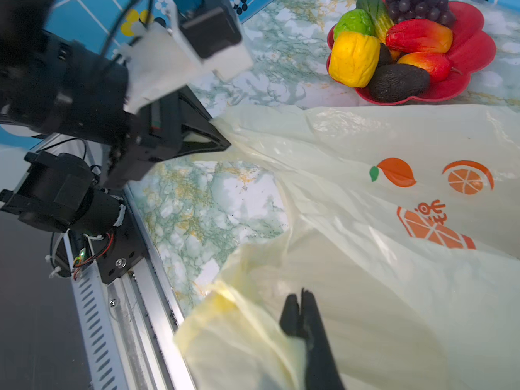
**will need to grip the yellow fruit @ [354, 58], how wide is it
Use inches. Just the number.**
2.5

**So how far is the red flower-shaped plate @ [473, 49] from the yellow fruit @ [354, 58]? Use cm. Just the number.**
20.0

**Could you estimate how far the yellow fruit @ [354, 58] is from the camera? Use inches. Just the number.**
14.1

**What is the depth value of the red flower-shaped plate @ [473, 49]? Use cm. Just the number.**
40.2

